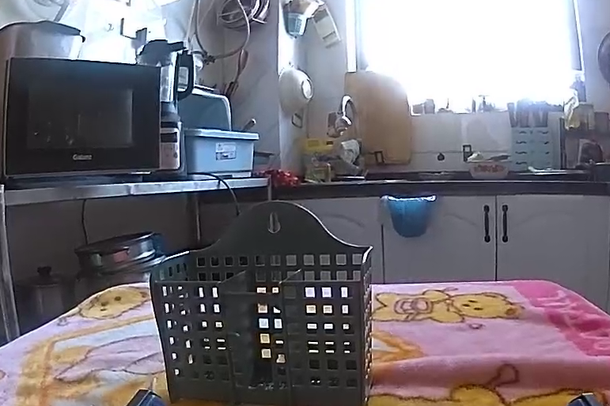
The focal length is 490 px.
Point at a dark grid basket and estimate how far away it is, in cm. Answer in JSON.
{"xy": [293, 284], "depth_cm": 35.8}
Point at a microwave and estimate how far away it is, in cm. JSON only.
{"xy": [29, 117], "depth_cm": 80.2}
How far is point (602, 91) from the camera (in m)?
1.928
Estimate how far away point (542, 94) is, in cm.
210.8
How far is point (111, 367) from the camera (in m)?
0.457
